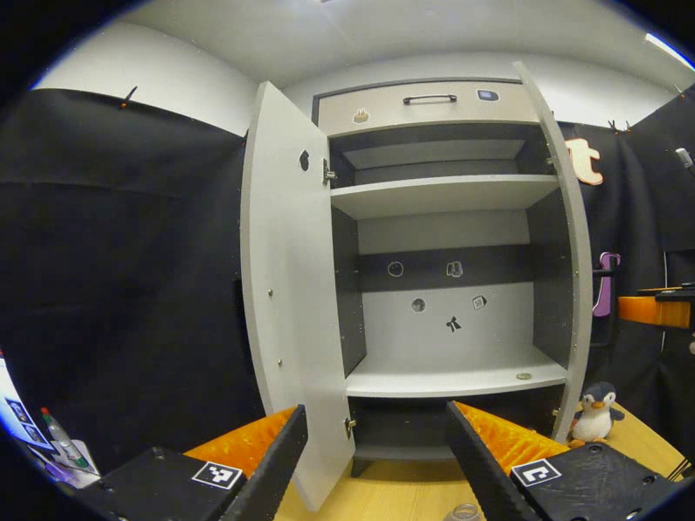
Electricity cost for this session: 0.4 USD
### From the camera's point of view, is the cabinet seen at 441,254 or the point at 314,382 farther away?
the cabinet seen at 441,254

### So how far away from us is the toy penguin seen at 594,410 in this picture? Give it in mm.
401 mm

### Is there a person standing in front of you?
No, there is no person in view.

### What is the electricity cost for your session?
0.4 USD

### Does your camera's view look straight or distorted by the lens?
The view is distorted by a wide-angle lens, with curved edges and dark corners.

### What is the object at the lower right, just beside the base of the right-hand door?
It is a plush toy penguin.

